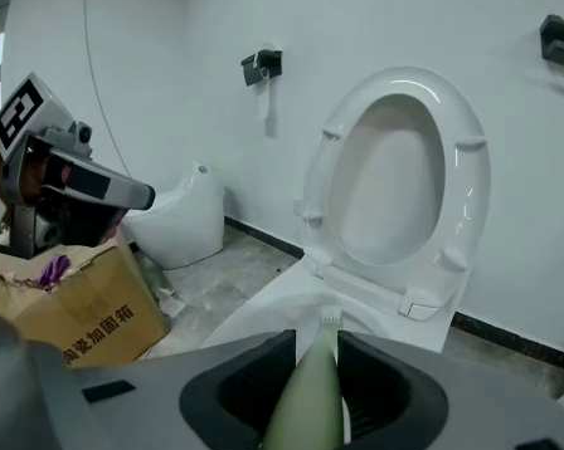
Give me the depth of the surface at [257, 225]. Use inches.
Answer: 55.3 inches or so.
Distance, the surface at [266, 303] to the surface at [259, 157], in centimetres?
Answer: Around 91.2 centimetres.
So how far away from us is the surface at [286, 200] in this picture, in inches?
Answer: Depth: 42.1 inches.
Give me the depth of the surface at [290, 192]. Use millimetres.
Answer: Approximately 1028 millimetres.
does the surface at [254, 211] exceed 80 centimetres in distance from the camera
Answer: Yes.
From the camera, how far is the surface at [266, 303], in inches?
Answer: 15.2 inches.
